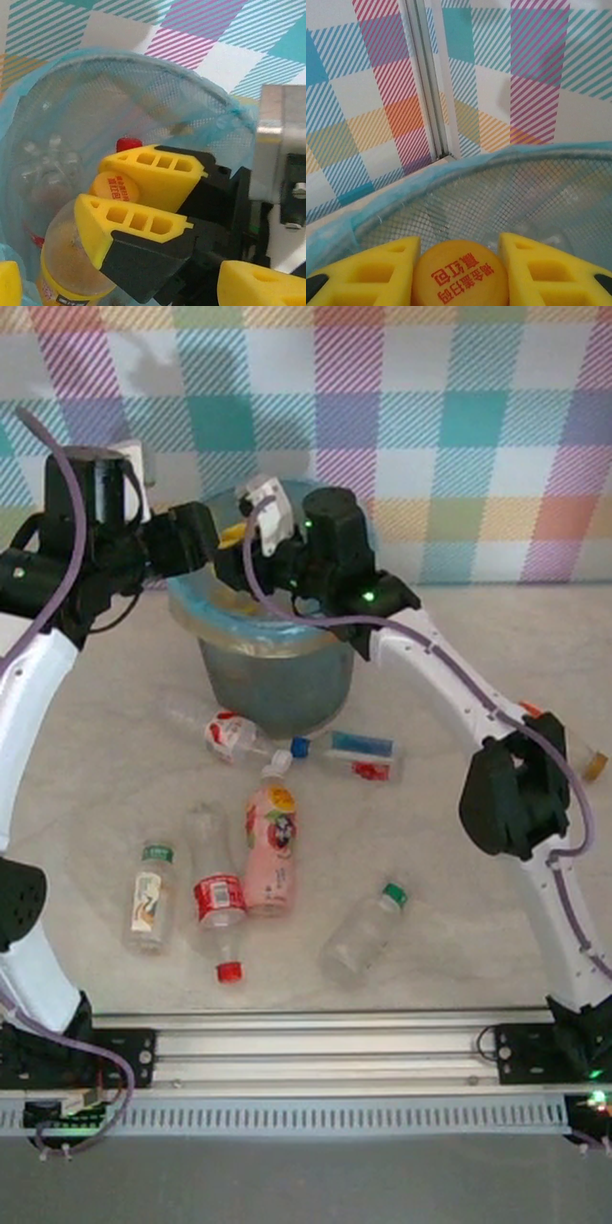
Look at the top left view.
**Question:** From the wrist camera view, how far is the orange bottle at (68, 274) from the fingertips in centimetres? Digits only.
**Answer:** 14.3

